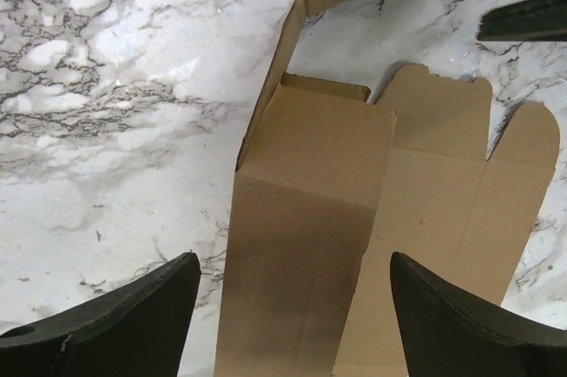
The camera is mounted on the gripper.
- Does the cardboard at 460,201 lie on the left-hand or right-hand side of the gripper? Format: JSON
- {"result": "right"}
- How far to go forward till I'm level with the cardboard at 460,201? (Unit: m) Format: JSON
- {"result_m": 0.081}
